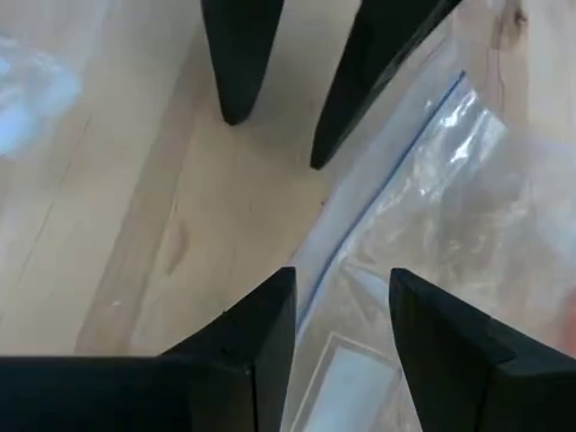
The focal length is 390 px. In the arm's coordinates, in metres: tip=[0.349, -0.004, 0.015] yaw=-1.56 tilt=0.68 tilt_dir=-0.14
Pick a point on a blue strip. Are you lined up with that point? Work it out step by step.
Blue strip: pixel (435, 112)
Going straight down, the gripper lands at: (329, 299)
Gap right in the image ≈ 0.046 m
Gap up in the image ≈ 0.077 m
Image right, in the arm's axes = (cos(yaw), sin(yaw)) = (cos(-1.56), sin(-1.56)) = (0.011, -1.000)
Image up, in the arm's axes = (-sin(yaw), cos(yaw)) = (1.000, 0.011)
Move = gap right * image right + gap up * image up = 0.046 * (0.011, -1.000) + 0.077 * (1.000, 0.011) = (0.078, -0.045) m
Goal = tip + move = (0.349, -0.004) + (0.078, -0.045) = (0.427, -0.049) m
Length of the move = sqrt(0.078^2 + (-0.045)^2) = 0.090 m
Lined up (within 0.02 m)? 0.090 >= 0.02, so no
